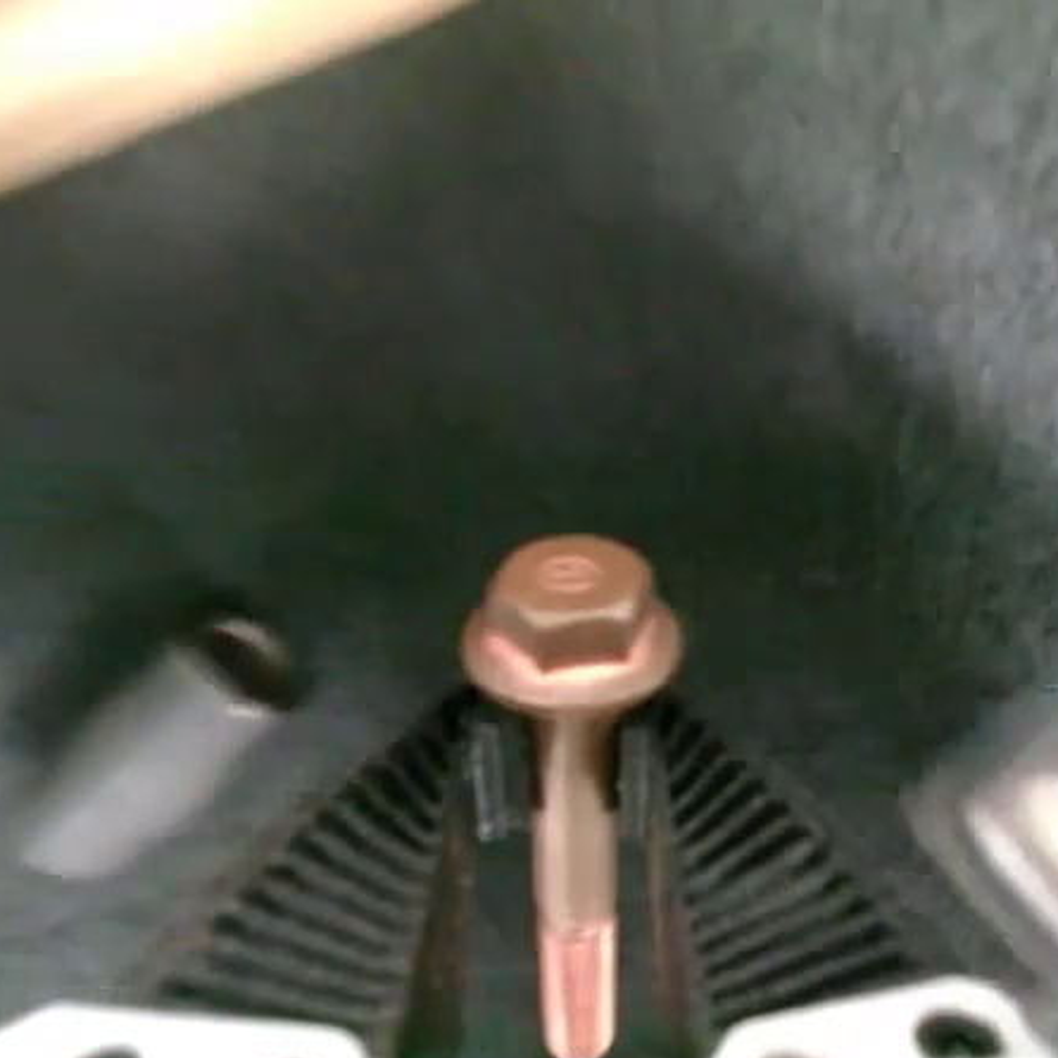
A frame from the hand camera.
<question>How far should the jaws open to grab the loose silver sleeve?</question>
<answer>1.9 cm</answer>
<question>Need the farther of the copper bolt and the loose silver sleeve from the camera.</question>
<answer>the loose silver sleeve</answer>
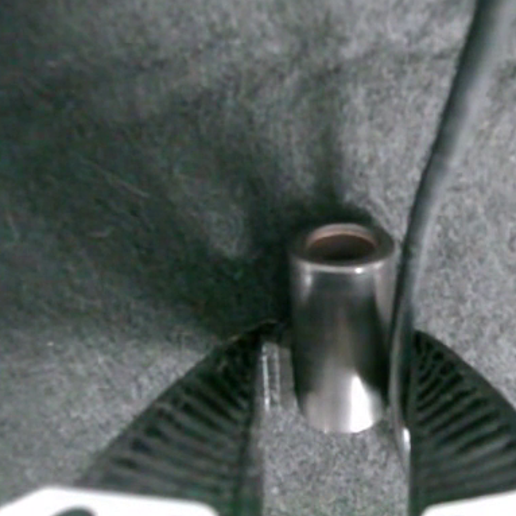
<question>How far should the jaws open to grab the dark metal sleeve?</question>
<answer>1.9 cm</answer>
